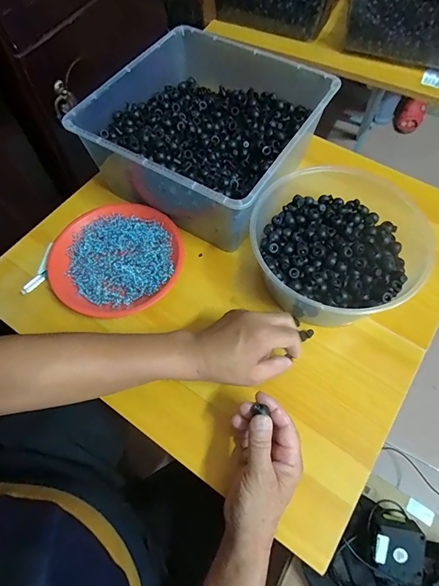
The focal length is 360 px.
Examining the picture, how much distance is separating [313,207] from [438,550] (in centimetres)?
60.9

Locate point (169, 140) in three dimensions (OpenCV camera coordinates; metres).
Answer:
(-0.080, -0.242, 0.577)

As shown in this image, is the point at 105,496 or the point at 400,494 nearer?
the point at 105,496

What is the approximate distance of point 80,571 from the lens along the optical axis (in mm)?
294

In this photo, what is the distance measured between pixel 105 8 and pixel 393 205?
1.906ft

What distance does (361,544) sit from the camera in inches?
24.01

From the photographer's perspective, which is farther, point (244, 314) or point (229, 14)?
point (229, 14)

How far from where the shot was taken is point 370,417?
17.98 inches

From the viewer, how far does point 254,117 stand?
61.0 centimetres

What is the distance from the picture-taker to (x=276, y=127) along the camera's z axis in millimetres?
599

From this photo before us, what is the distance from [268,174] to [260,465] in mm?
332

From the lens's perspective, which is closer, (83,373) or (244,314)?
(83,373)

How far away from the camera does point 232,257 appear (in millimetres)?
576

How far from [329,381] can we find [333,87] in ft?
1.423

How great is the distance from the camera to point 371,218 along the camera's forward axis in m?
0.533

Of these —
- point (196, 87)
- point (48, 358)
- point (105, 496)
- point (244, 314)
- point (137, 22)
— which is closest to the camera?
point (48, 358)

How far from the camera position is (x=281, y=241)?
1.726 ft

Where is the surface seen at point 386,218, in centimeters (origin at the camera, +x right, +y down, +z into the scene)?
(24.3, -10.9, 53.0)

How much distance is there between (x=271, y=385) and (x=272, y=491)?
144 mm

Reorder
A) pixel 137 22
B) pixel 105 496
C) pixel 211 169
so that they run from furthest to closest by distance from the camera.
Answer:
pixel 137 22
pixel 211 169
pixel 105 496

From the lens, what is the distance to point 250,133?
1.980 feet

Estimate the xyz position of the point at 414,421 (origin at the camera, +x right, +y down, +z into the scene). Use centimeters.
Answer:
(54.7, 35.9, 102.0)

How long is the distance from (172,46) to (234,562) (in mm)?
743
